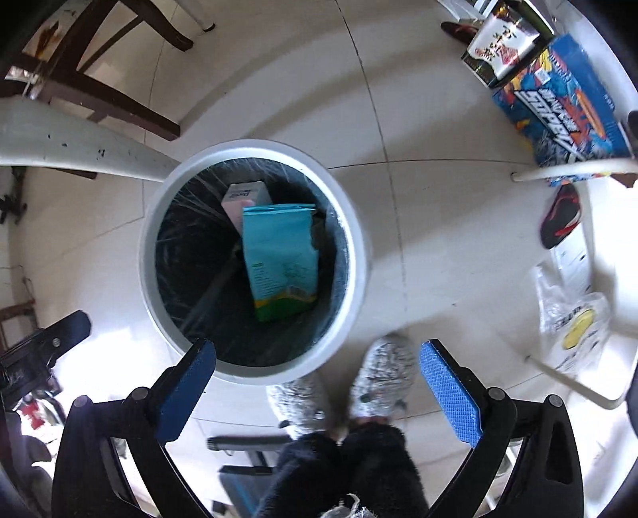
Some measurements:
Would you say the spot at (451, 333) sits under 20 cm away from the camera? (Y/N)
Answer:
N
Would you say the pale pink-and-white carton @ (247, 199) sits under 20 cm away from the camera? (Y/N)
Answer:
N
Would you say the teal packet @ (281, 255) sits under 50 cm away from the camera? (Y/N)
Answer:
Y
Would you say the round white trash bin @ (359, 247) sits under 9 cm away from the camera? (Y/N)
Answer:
N
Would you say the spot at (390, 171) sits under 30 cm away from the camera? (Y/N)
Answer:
N
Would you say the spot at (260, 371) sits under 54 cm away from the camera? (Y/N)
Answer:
Y
